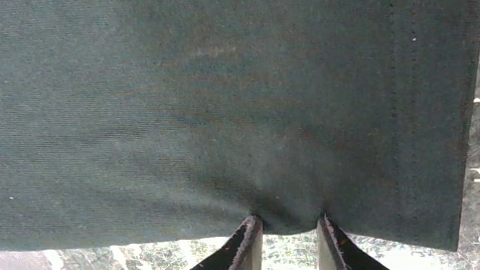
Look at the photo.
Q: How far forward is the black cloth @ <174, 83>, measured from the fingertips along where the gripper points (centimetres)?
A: 2.6 centimetres
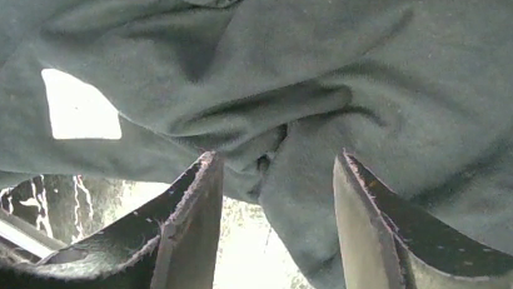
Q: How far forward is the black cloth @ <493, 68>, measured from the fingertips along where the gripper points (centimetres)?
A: 7.9 centimetres
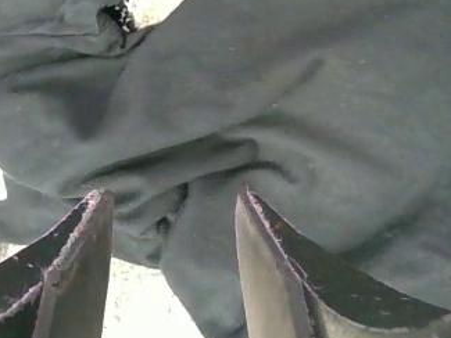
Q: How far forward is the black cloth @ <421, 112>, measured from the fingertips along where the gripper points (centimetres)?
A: 7.4 centimetres
